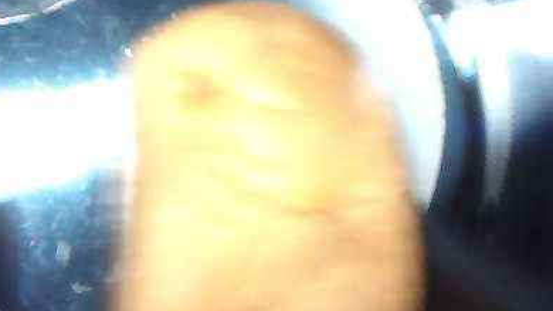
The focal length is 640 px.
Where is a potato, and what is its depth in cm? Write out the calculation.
Pixel: (272, 254)
Endpoints: (135, 203), (411, 203)
Apparent size = 411 - 135 = 276 px
Physical size ≈ 4.1 cm
Distance = focal length * physical size / apparent size = 640 * 4.1 / 276 = 9.5 cm
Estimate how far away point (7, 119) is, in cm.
15.9
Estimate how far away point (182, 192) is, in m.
0.093
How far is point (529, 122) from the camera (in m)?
0.137
